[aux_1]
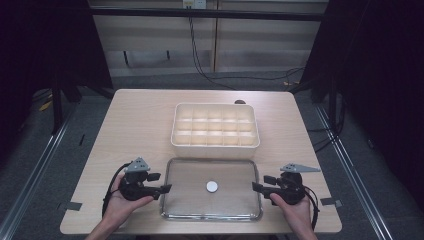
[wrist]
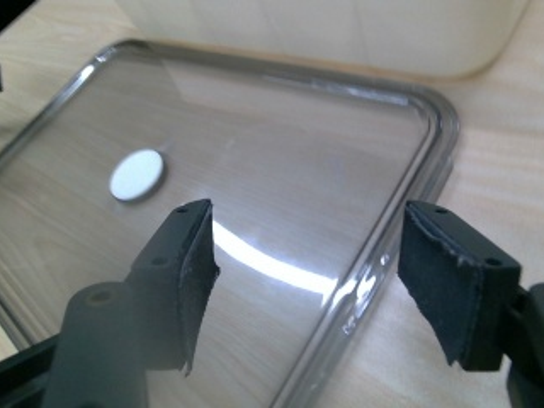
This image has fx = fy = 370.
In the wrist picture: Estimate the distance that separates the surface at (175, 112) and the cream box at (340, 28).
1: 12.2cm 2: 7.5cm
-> 1
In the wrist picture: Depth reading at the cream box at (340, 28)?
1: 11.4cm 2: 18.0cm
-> 2
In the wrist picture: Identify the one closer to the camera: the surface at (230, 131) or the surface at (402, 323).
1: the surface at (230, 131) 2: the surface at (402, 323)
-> 2
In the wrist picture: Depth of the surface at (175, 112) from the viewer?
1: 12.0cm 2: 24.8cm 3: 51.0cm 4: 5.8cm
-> 2
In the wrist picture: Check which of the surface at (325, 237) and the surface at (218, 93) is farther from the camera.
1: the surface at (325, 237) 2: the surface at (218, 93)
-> 2
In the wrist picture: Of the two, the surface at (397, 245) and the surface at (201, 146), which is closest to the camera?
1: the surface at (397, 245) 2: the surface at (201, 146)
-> 1
